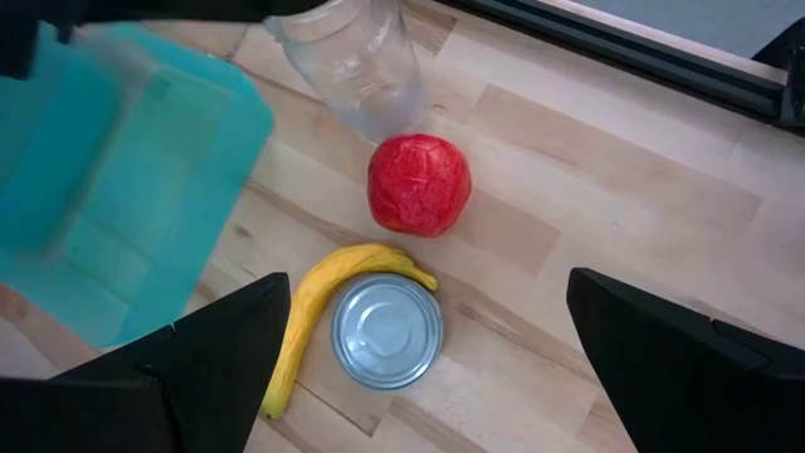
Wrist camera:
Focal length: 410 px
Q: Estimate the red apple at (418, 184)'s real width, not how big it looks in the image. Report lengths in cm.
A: 7 cm
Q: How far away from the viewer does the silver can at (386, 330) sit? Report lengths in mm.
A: 312 mm
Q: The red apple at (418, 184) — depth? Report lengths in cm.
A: 28 cm
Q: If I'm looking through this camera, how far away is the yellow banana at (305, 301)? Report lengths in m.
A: 0.32 m
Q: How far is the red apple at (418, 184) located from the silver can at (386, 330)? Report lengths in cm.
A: 12 cm
